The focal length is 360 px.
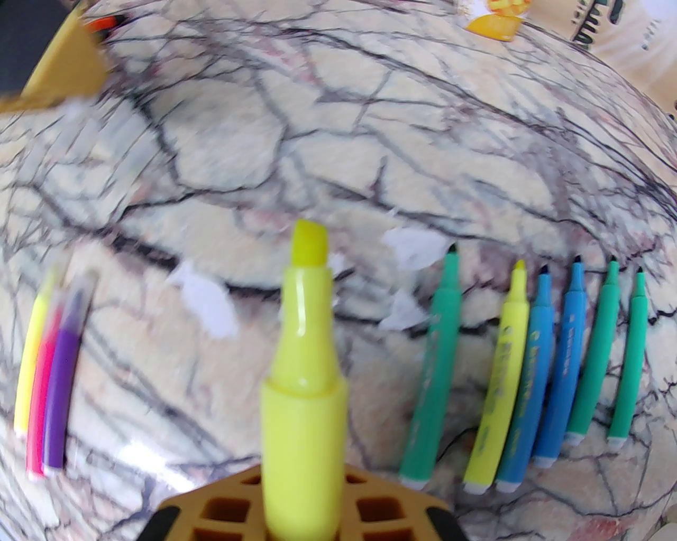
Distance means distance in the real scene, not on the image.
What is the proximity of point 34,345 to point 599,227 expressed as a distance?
38.3 centimetres

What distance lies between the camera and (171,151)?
0.721 ft

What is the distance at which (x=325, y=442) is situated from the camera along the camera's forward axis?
5.5 cm

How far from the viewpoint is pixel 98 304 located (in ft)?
0.619

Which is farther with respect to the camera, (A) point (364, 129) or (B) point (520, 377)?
(A) point (364, 129)

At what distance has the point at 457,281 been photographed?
164 millimetres

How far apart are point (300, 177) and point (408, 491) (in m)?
0.174

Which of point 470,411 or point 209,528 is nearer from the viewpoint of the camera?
point 209,528

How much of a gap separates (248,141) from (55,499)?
10.89 inches

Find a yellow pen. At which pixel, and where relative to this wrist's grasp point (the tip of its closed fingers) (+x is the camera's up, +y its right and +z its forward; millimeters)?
[303,370], offset (33, -3, -32)

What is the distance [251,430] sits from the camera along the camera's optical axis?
16.0 cm

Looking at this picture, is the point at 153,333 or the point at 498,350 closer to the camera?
the point at 498,350

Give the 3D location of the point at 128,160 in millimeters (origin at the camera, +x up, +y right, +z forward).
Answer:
(82, -127, 223)

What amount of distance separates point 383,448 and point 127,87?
0.335 metres

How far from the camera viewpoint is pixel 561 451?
13.6 centimetres

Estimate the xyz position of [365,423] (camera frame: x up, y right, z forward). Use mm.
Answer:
(-71, 29, 157)

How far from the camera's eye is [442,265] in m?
0.178

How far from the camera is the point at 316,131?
0.699 feet
